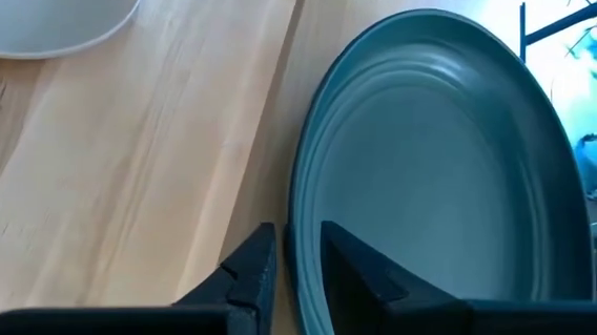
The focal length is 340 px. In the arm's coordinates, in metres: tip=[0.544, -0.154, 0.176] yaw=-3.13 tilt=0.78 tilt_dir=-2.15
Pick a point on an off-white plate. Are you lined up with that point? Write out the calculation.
Off-white plate: at (6, 23)
Spot straight below the gripper: (168, 256)
Gap right in the picture ≈ -0.126 m
Gap up in the picture ≈ 0.152 m
Picture right, in the arm's axes = (cos(yaw), sin(yaw)) = (cos(-3.13), sin(-3.13)) = (-1.000, -0.012)
Picture up, in the arm's axes = (-sin(yaw), cos(yaw)) = (0.012, -1.000)
Move = gap right · picture right + gap up · picture up = -0.126 · (-1.000, -0.012) + 0.152 · (0.012, -1.000) = (0.128, -0.150) m
Goal = tip + move = (0.544, -0.154) + (0.128, -0.150) = (0.672, -0.304) m
Distance to move = √(0.128² + (-0.150)²) = 0.197 m
Lined up (within 0.02 m)? 0.197 ≥ 0.02, so no
